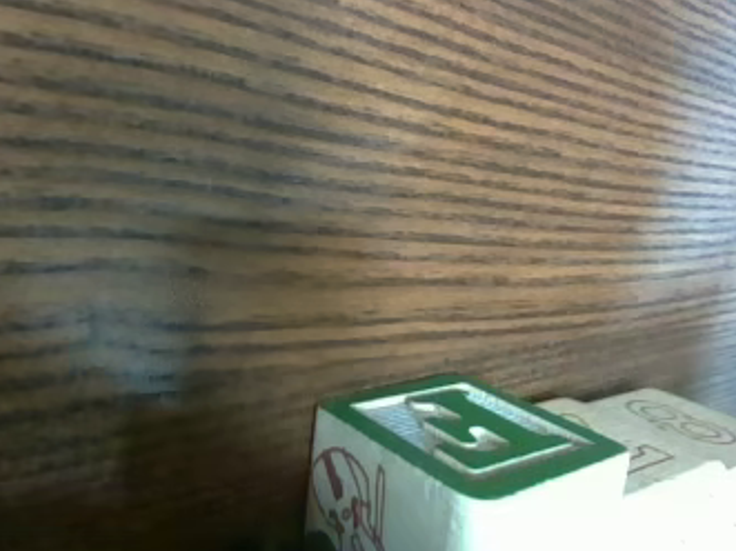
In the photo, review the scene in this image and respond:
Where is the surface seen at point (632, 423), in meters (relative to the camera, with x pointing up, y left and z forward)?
(-0.026, -0.046, 0.132)

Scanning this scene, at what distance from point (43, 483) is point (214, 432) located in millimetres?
21

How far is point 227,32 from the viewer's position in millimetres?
74

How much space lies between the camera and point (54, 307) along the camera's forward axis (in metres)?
0.07

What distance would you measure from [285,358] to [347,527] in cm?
2.3

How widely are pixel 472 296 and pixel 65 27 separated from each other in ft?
0.24

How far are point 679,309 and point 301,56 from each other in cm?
12.2

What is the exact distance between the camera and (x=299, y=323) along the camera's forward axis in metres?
0.09

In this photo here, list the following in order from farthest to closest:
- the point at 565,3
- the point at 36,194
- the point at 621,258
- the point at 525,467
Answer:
the point at 621,258
the point at 565,3
the point at 525,467
the point at 36,194

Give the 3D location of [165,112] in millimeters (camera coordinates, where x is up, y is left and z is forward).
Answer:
(16, 20, 71)

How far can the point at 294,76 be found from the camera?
0.08m

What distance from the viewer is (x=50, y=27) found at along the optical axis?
0.06 m

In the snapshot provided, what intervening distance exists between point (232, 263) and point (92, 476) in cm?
2.8

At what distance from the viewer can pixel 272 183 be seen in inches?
3.25

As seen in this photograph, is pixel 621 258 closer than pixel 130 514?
No

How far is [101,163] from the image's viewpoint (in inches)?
2.67

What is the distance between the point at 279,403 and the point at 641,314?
0.10 meters

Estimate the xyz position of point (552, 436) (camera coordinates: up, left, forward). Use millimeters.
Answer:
(-21, -23, 94)

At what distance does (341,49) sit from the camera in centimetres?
8.5

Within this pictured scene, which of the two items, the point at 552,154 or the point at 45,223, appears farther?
the point at 552,154

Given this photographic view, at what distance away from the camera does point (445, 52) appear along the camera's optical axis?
98 millimetres

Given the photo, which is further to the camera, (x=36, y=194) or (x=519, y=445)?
(x=519, y=445)

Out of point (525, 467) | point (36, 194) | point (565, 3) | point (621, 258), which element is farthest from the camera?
point (621, 258)
